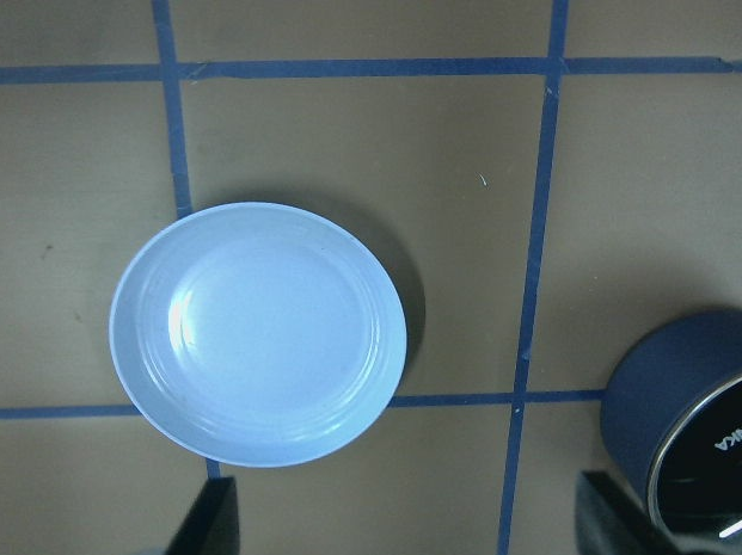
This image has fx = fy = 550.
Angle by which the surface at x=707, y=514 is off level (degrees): 17 degrees
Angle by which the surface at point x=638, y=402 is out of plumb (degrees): 0 degrees
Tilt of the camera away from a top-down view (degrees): 20 degrees
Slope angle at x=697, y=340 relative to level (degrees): 88 degrees
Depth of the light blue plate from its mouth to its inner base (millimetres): 19mm
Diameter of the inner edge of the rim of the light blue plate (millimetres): 195mm
